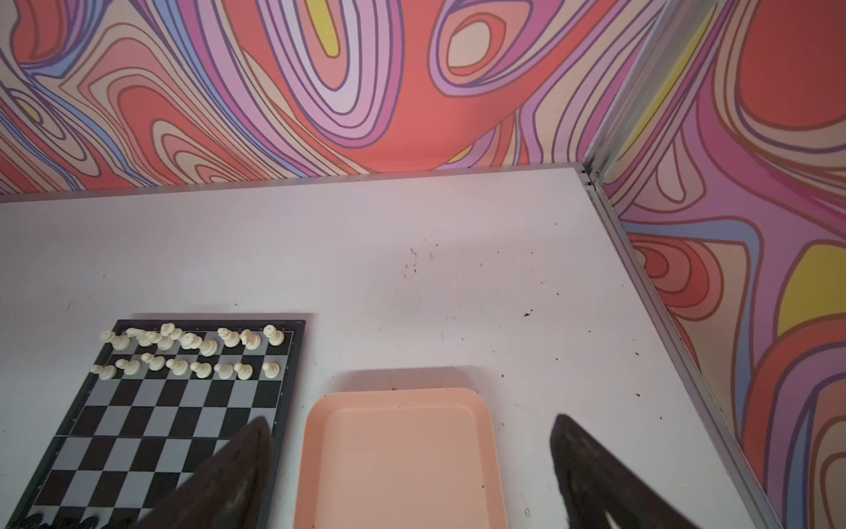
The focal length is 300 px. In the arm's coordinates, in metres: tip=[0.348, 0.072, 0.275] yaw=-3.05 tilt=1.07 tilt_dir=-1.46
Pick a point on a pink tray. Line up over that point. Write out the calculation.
Pink tray: at (401, 465)
Where the gripper would land: (416, 467)
Offset right in the image: about -0.016 m
Offset up in the image: about 0.001 m
Image right, in the arm's axes = (cos(yaw), sin(yaw)) = (cos(-3.05), sin(-3.05)) = (-0.996, -0.091)
Image up, in the arm's axes = (-sin(yaw), cos(yaw)) = (0.091, -0.996)
Move = offset right * image right + offset up * image up = -0.016 * (-0.996, -0.091) + 0.001 * (0.091, -0.996) = (0.016, 0.000) m
Goal = tip + move = (0.348, 0.072) + (0.016, 0.000) = (0.364, 0.072) m
Distance to move = sqrt(0.016^2 + 0.000^2) = 0.016 m
Lined up already (within 0.02 m)? 0.016 < 0.02, so yes
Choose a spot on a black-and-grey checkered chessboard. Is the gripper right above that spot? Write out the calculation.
Black-and-grey checkered chessboard: at (145, 423)
Where the gripper would land: (416, 467)
Offset right in the image: about -0.294 m
Offset up in the image: about 0.040 m
Image right, in the arm's axes = (cos(yaw), sin(yaw)) = (cos(-3.05), sin(-3.05)) = (-0.996, -0.091)
Image up, in the arm's axes = (-sin(yaw), cos(yaw)) = (0.091, -0.996)
Move = offset right * image right + offset up * image up = -0.294 * (-0.996, -0.091) + 0.040 * (0.091, -0.996) = (0.296, -0.013) m
Goal = tip + move = (0.348, 0.072) + (0.296, -0.013) = (0.644, 0.059) m
Distance to move = sqrt(0.296^2 + (-0.013)^2) = 0.296 m
Lined up (within 0.02 m)? 0.296 >= 0.02, so no
